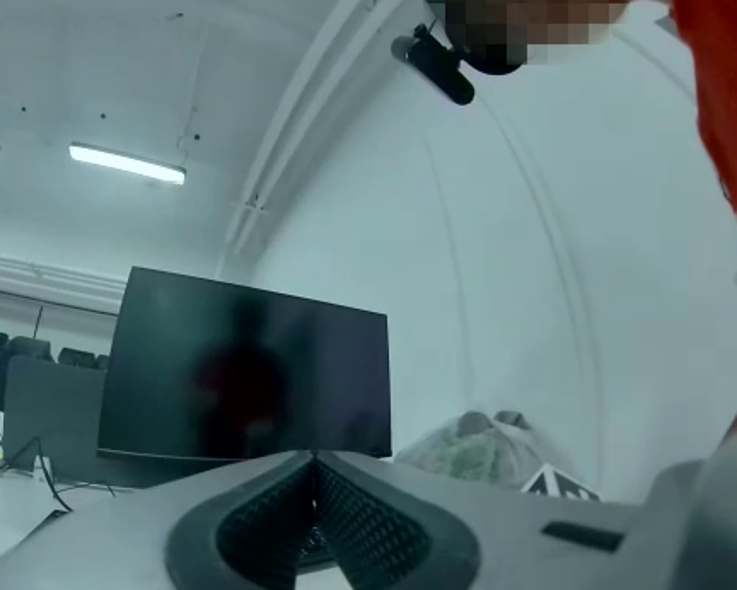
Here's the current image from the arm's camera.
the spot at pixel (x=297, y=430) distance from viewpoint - 0.5 m
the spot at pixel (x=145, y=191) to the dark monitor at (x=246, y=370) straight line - 3.4 m
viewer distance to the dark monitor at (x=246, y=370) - 0.4 m
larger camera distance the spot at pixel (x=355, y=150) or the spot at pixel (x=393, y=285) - The spot at pixel (x=355, y=150)
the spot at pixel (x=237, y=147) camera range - 2.4 m
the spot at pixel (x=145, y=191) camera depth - 2.3 m
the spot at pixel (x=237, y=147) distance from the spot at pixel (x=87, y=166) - 1.9 m
